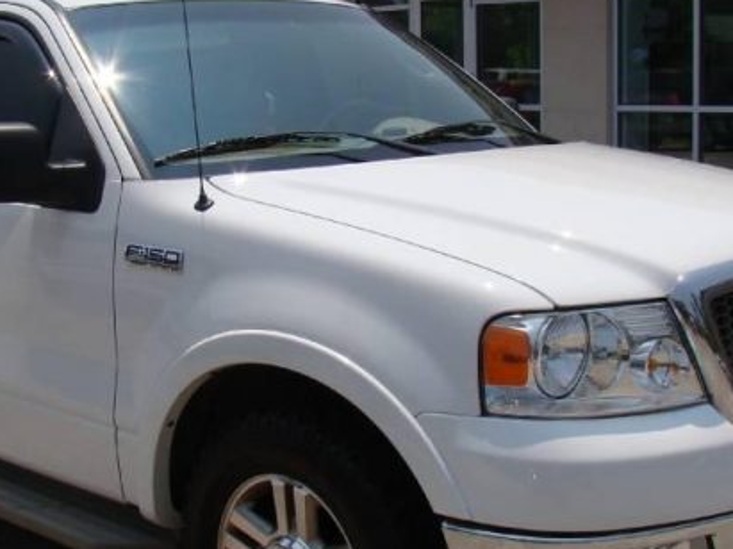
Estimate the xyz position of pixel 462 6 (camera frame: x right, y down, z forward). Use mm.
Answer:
(1203, -3364, 16661)

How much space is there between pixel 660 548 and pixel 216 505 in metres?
1.17

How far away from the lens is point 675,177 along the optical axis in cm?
400

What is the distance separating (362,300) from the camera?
307cm

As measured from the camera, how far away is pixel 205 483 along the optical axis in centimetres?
346

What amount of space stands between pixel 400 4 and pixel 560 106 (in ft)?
10.2

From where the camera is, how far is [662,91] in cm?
1483

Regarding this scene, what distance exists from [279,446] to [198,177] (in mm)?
827

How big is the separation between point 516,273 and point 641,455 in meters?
0.48

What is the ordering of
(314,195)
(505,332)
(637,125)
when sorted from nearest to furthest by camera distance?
(505,332) → (314,195) → (637,125)

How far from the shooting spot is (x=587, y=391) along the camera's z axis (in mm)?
2912

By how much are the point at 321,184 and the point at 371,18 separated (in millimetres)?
1650

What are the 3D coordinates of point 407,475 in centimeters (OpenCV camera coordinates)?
(9, 47, 309)

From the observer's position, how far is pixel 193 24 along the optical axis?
14.1ft

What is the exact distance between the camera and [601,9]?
593 inches

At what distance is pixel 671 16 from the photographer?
14581 millimetres

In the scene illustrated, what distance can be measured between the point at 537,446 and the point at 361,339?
0.48m

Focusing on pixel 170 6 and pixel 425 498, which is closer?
pixel 425 498

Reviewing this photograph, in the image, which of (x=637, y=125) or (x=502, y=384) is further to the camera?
(x=637, y=125)

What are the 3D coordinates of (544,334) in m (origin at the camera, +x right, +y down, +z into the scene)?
(0.38, 0.13, 2.89)

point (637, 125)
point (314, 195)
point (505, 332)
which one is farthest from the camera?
point (637, 125)

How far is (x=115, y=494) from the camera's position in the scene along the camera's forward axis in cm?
374
